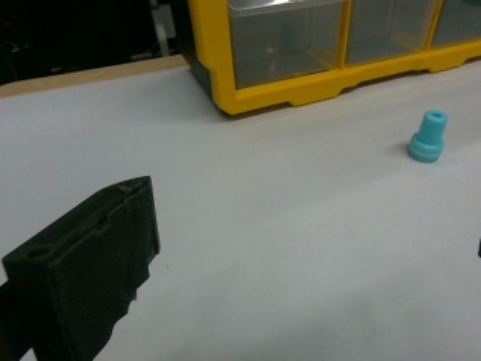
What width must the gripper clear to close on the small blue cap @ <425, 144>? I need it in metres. 0.022 metres
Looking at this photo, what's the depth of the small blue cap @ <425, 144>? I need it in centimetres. 26.2 centimetres
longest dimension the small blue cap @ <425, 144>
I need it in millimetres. 42 millimetres
